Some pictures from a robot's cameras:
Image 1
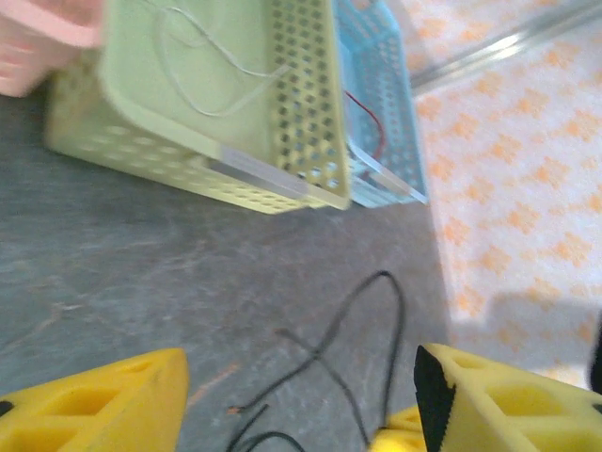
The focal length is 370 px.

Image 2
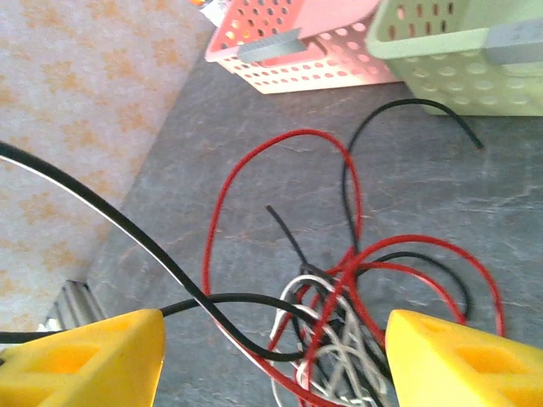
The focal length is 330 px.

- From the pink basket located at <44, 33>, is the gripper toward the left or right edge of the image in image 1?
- right
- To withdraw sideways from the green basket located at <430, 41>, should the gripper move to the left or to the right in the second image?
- left
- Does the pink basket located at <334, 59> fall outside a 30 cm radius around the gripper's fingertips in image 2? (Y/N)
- N
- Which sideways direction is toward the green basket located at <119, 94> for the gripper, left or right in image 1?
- left
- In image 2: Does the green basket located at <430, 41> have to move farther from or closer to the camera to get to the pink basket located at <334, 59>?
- farther
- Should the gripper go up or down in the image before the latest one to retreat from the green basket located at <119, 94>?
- down
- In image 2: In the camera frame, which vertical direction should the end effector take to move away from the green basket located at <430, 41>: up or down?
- down
